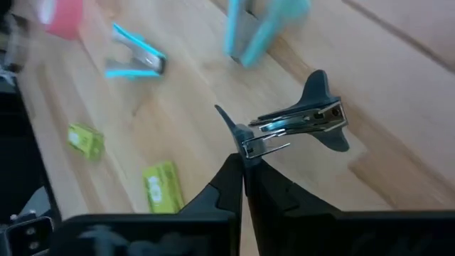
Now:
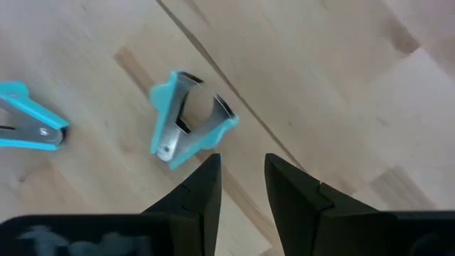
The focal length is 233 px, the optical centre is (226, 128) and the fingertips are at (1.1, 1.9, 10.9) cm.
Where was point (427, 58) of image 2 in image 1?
out of view
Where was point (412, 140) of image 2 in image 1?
out of view
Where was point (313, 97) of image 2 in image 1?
out of view
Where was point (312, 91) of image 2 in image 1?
out of view
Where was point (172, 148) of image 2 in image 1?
[242, 41]
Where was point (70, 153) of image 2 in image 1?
[167, 81]
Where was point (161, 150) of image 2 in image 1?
[233, 48]
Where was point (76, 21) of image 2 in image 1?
out of view
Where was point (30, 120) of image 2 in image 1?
[139, 51]
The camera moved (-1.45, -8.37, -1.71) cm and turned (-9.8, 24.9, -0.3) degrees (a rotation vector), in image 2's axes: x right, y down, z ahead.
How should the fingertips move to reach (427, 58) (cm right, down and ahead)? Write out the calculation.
In image 1: out of view, so can't triangulate
Estimated depth ≈ 11.4 cm
Right of the camera ≈ 10.0 cm
Down from the camera ≈ -3.4 cm
From the fingertips = (right, down, depth) - fingertips = (10.0, -3.4, 11.4) - (1.1, 1.9, 10.9) = (8.9, -5.3, 0.5) cm
Would the fingertips close on that exact spot? no
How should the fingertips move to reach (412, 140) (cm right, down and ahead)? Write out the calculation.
In image 1: out of view, so can't triangulate
Estimated depth ≈ 12.0 cm
Right of the camera ≈ 9.8 cm
Down from the camera ≈ 0.7 cm
From the fingertips = (right, down, depth) - fingertips = (9.8, 0.7, 12.0) - (1.1, 1.9, 10.9) = (8.7, -1.2, 1.1) cm
Would the fingertips close on that exact spot? no
